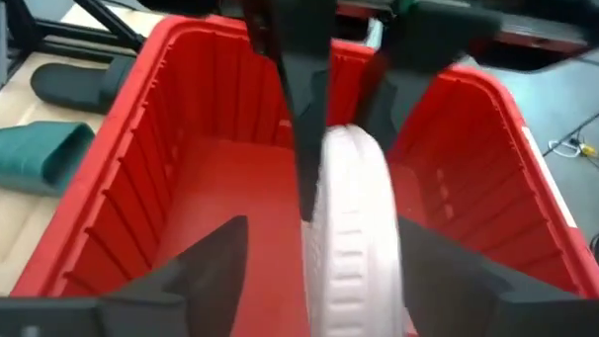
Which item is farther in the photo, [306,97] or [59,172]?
[59,172]

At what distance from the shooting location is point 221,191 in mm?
472

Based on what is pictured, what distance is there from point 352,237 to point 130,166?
272 millimetres

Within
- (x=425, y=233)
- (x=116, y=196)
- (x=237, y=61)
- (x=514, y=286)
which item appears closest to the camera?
(x=514, y=286)

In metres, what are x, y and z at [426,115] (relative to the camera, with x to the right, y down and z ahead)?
(0.188, -0.079, 0.477)

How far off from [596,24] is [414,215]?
16.55 inches

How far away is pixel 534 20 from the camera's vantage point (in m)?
0.117

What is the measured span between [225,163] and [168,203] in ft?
0.356

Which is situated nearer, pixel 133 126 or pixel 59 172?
pixel 133 126

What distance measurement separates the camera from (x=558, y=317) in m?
0.048

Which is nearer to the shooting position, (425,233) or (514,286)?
(514,286)

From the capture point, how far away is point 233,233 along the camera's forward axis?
8.8cm

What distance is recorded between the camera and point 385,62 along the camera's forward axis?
10.8 cm

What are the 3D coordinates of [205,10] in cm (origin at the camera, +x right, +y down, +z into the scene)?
(-4.2, -7.1, 14.3)

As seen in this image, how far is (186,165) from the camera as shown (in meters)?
0.468

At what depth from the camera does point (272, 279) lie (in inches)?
16.25

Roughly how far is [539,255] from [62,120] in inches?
26.04

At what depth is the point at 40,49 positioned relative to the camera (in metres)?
0.573

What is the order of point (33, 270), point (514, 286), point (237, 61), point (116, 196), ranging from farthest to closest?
1. point (237, 61)
2. point (116, 196)
3. point (33, 270)
4. point (514, 286)

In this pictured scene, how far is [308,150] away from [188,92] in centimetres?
34.8

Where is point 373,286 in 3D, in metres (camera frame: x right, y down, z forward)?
(0.016, 0.026, 0.071)

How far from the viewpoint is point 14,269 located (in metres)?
0.368

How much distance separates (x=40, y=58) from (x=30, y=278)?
55.5 centimetres
